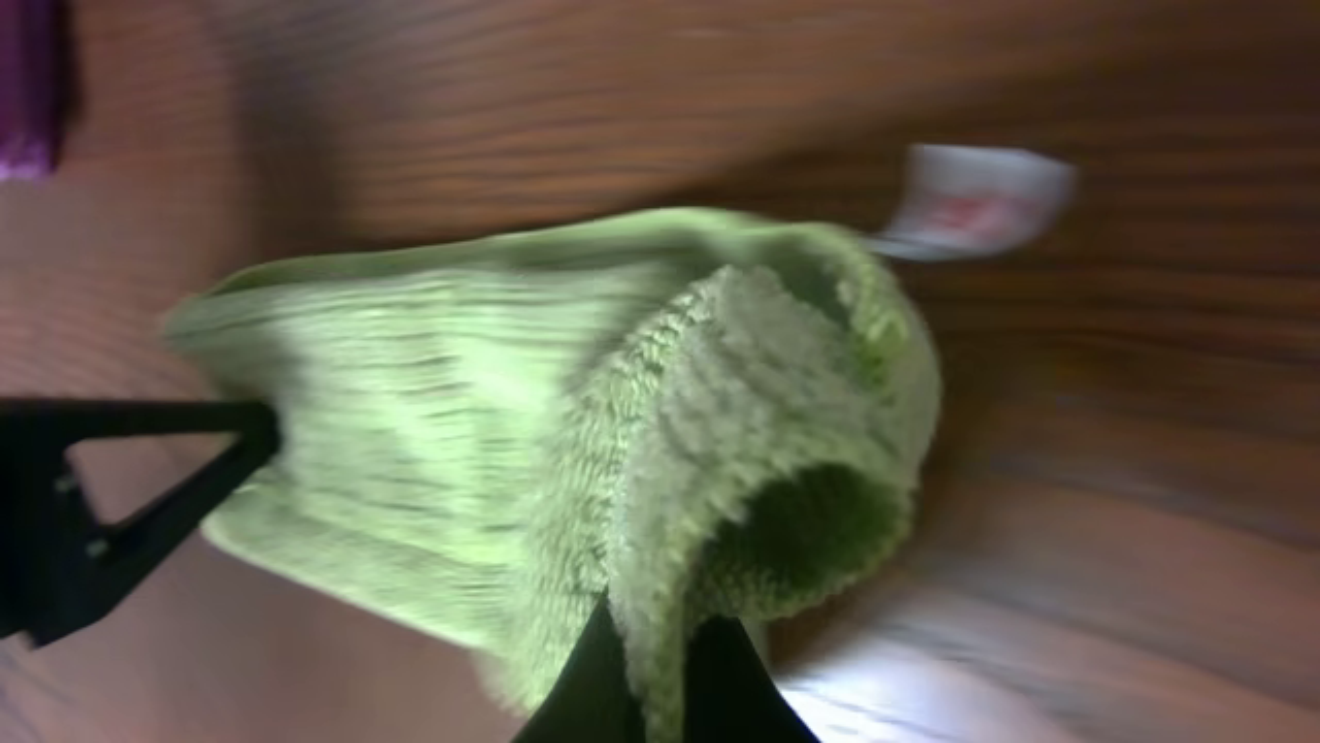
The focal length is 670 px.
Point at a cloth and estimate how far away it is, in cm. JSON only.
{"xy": [607, 405], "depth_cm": 16.3}
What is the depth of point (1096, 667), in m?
0.115
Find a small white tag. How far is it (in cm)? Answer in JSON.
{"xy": [986, 192], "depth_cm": 11.7}
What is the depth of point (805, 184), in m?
0.134
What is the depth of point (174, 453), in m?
0.305
